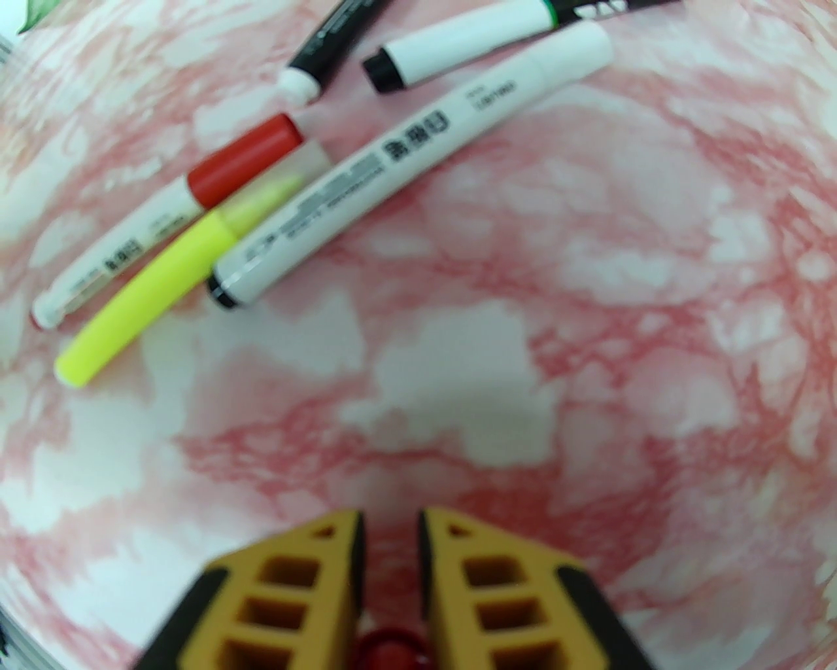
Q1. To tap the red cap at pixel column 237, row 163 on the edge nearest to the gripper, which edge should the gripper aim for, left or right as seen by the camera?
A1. Right.

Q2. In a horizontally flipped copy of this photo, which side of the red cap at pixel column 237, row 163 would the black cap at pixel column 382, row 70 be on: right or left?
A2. Left.

